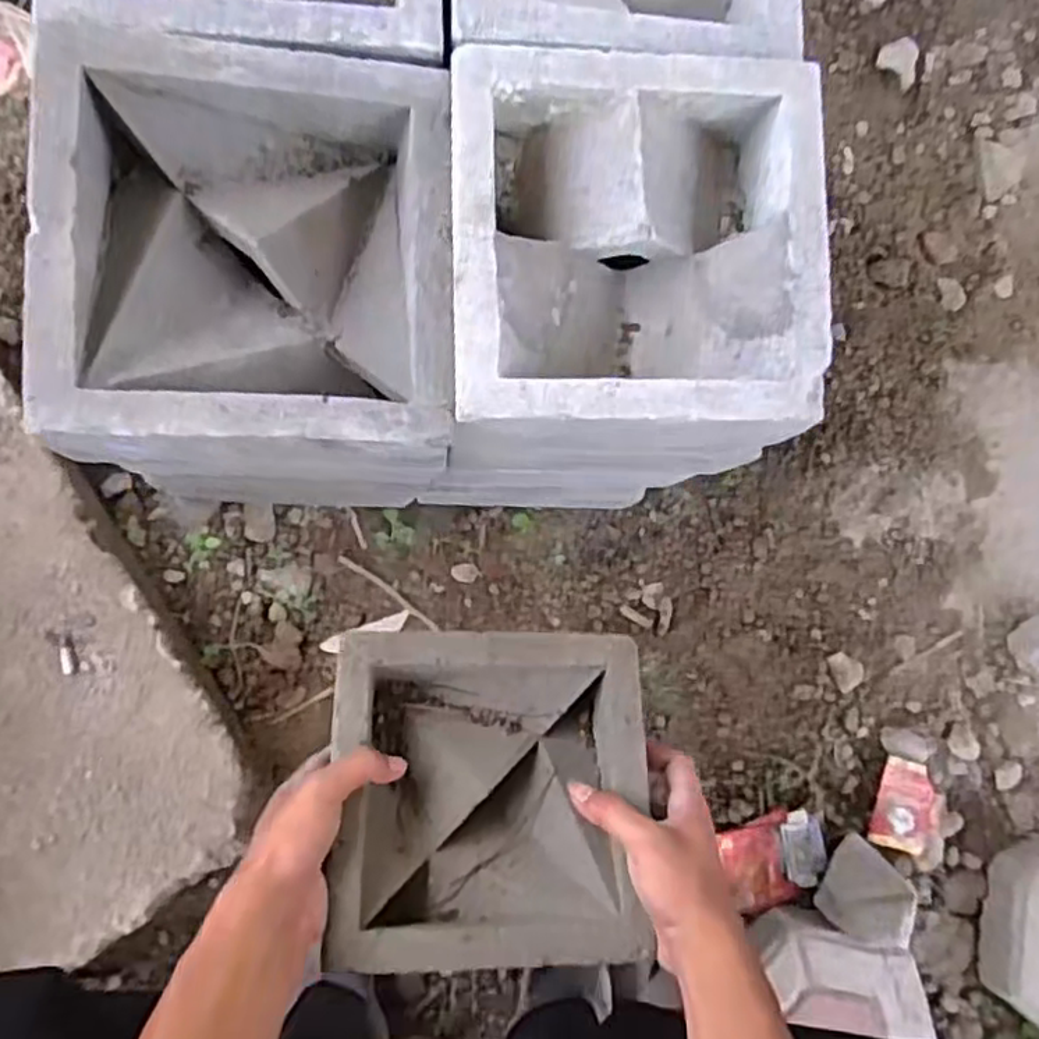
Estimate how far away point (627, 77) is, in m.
0.449
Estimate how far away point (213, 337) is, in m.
0.409
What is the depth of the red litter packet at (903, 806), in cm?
82.9
